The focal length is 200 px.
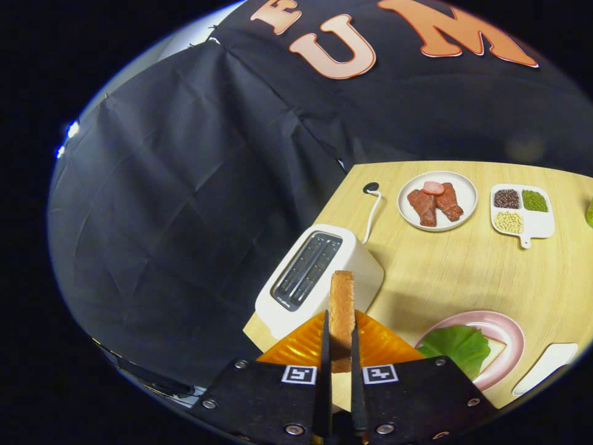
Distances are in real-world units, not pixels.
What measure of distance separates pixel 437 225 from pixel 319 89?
2.484 ft

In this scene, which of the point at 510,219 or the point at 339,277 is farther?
the point at 510,219

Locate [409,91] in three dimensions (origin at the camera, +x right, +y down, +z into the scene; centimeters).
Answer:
(31.9, -48.9, 43.1)

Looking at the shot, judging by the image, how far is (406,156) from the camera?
73.2cm

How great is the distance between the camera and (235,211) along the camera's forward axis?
2.757 ft

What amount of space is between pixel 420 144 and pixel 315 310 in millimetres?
747

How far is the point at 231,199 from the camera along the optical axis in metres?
0.822

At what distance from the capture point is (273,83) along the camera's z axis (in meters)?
0.727

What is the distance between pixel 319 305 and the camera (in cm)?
25.0

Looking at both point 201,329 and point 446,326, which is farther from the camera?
point 201,329

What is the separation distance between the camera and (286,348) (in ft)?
0.287

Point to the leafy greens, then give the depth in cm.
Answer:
(456,347), 17.1 cm

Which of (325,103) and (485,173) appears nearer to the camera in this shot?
(485,173)

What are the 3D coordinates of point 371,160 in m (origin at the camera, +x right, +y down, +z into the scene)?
(0.361, -0.363, 0.921)

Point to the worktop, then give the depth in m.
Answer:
[466, 271], 0.262 m

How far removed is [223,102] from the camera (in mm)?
709

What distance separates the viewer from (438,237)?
0.348 metres

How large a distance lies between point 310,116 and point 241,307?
3.559ft

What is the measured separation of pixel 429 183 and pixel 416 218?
118 mm

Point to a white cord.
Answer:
(372, 212)
